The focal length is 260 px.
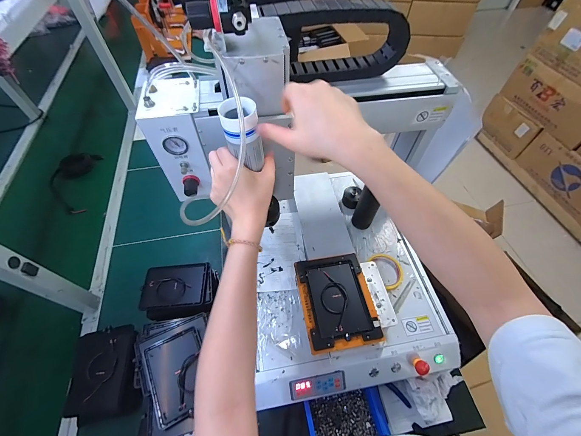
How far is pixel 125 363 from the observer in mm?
623

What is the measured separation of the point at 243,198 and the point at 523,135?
109.28 inches

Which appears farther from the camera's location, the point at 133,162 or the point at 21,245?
the point at 133,162

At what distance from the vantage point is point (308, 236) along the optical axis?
701mm

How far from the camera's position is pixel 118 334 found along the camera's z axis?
65.6cm

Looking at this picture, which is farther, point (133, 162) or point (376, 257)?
point (133, 162)

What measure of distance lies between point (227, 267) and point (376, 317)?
370mm

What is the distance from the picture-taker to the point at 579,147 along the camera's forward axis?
1834 mm

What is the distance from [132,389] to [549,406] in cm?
75.1

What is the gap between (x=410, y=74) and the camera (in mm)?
550

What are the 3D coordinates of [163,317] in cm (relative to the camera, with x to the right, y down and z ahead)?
(-33.7, 26.3, 69.3)

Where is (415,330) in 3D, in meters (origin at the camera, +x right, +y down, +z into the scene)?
(0.285, 0.258, 0.598)

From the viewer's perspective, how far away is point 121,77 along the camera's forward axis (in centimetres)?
123.3

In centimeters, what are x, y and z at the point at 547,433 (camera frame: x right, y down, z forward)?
(19.0, 16.0, 19.4)

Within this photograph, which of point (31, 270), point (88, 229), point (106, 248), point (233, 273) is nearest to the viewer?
point (233, 273)

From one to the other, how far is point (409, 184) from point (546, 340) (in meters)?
0.17

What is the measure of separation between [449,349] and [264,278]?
1.451ft

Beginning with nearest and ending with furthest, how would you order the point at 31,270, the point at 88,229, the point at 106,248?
the point at 31,270, the point at 106,248, the point at 88,229

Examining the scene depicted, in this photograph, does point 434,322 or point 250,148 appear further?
point 434,322

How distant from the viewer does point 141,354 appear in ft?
2.02

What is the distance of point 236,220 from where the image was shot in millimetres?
374

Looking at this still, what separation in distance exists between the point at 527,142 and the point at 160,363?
2.91m

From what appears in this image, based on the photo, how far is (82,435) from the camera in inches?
24.36
